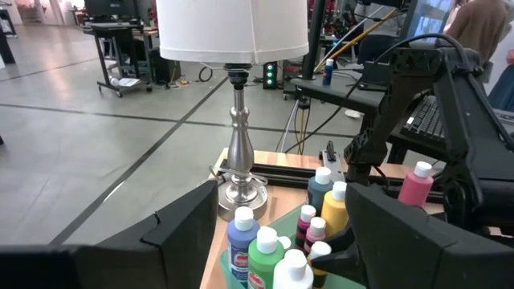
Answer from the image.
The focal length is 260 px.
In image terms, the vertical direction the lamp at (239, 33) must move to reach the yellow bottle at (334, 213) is down.
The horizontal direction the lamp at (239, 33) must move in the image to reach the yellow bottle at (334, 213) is right.
